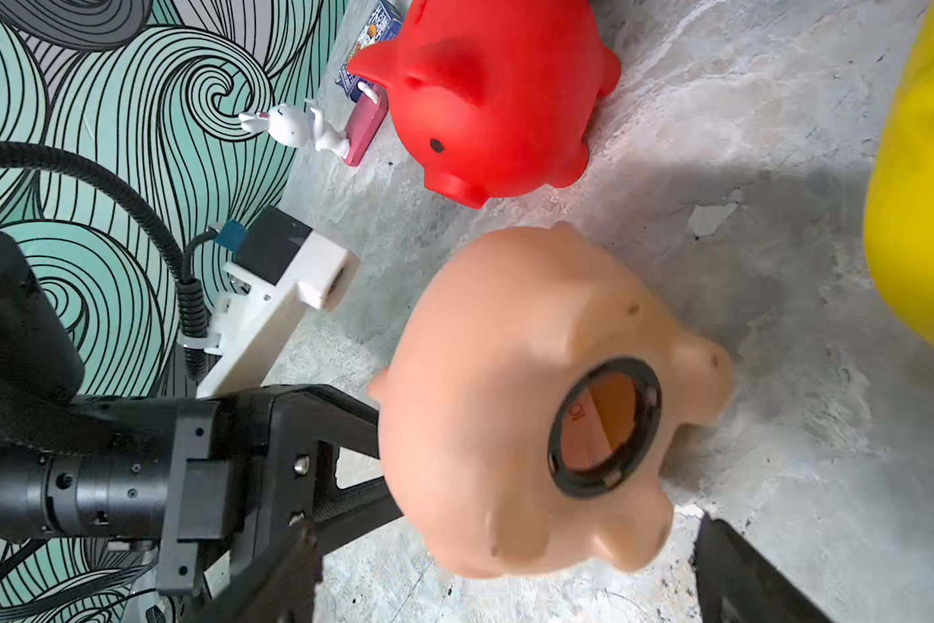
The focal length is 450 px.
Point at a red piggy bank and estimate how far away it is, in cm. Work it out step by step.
Position in the image: (501, 67)
Endpoints: (401, 141), (593, 12)
Size in the image = √((593 − 401)² + (141 − 12)²) = 231 px
Actual size ≈ 10.7 cm
Distance = focal length × actual size / size in the image = 450 × 10.7 / 231 = 20.8 cm
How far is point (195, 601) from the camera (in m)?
0.22
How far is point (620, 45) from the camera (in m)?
0.26
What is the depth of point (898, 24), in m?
0.17
